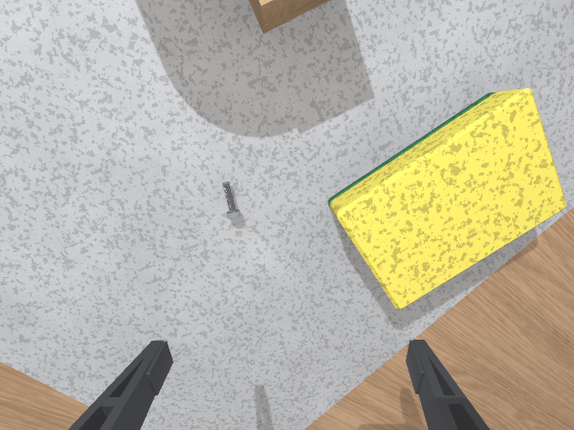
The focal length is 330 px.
Prompt: Could you tell me how far to the left or right the sponge at (453, 196) is from the fingers?
Response: Right: 3 inches.

Prompt: Please state the horizontal and vertical adjustment that aligns the gripper's axis with the spot at pixel (320, 18).
Response: Right: 1 inch; up: 4 inches.

Prompt: The spot at pixel (24, 40), left or right of the fingertips, and how much?
Response: Left: 5 inches.

Prompt: In which lateral direction, left or right, does the bolt at (230, 201) sit relative to the gripper?
Response: Left.

Prompt: The bolt at (230, 201): how far in front of the fingers, along the direction the hand points?
Response: 3 inches.

Prompt: lateral delta fingertips to the spot at pixel (81, 291)
Response: Left: 5 inches.

